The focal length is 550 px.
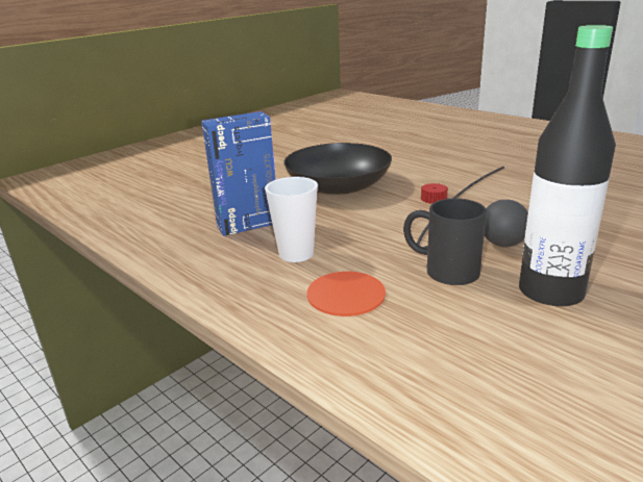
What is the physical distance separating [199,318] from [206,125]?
0.283m

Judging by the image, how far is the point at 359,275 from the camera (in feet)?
2.354

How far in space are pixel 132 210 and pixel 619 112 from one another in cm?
241.5

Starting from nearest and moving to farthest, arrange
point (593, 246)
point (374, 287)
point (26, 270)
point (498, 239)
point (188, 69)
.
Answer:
1. point (593, 246)
2. point (374, 287)
3. point (498, 239)
4. point (26, 270)
5. point (188, 69)

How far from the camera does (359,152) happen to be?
1.067m

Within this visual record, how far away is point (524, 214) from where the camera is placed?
741 mm

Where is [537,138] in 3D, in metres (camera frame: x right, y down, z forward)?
(0.472, -0.224, 1.207)

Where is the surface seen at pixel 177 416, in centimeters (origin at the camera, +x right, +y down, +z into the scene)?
(-38.3, 46.9, 146.6)

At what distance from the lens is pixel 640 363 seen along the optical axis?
21.59 inches

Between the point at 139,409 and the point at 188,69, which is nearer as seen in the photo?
the point at 188,69

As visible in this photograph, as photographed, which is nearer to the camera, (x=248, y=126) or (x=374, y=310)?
(x=374, y=310)

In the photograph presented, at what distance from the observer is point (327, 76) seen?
1.723 meters

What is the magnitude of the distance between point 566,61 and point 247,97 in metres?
1.088

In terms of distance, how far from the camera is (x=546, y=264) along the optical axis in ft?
2.052

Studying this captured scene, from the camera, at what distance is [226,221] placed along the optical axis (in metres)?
0.839

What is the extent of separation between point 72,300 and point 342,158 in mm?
757

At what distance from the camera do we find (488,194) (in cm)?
94.7
